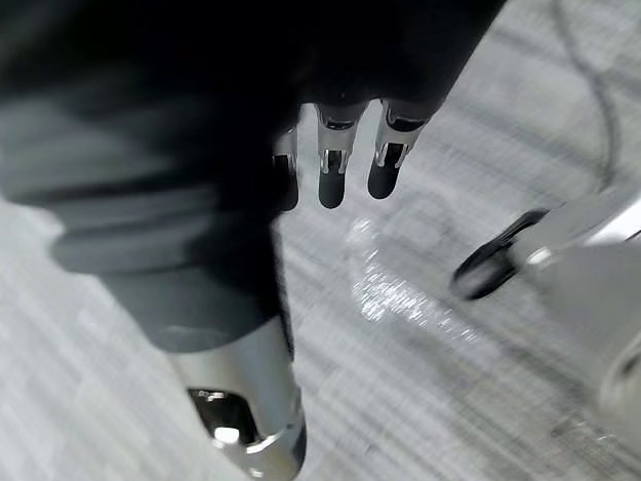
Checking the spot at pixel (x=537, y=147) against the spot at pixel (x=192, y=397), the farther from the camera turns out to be the spot at pixel (x=537, y=147).
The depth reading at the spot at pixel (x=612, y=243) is 0.212m.
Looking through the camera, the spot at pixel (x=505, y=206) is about 0.586m away.
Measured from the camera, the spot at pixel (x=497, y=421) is 0.561m away.
